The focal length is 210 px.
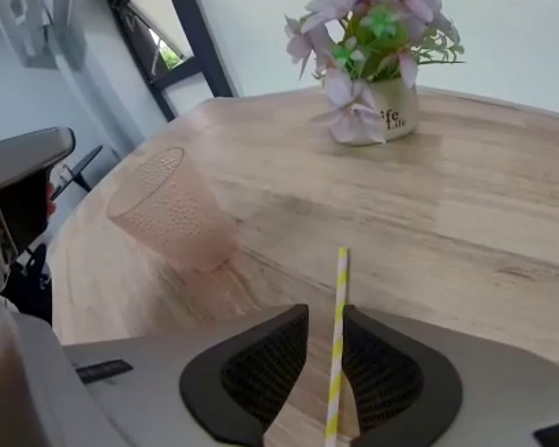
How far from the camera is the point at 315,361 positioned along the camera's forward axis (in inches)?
4.84

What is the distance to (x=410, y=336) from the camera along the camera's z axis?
0.065 metres

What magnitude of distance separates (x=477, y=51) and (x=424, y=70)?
0.187 metres

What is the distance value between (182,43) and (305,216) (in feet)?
5.364

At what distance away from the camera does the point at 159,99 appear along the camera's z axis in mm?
1523

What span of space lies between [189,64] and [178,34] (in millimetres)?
294

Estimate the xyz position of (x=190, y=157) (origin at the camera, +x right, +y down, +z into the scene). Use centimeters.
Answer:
(-18.2, -12.7, 40.3)

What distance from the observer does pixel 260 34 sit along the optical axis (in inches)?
27.77

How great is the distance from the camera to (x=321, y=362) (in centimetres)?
12.1

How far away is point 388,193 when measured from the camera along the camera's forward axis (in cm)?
17.6

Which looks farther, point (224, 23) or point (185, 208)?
point (224, 23)

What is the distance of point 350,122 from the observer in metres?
0.159

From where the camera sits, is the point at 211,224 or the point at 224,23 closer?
the point at 211,224

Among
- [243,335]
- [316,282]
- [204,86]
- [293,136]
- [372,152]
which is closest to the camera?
[243,335]

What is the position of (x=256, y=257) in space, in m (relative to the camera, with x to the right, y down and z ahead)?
(-0.022, 0.031, 0.193)

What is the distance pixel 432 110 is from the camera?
0.760 ft

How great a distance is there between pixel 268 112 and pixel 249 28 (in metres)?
0.692

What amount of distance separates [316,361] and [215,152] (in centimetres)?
36.3

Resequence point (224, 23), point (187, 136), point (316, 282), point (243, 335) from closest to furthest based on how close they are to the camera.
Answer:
point (243, 335), point (316, 282), point (187, 136), point (224, 23)

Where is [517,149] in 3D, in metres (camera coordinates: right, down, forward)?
(0.274, -0.082, 0.131)

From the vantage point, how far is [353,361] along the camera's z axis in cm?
8.4

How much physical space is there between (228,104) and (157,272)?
1.798 ft
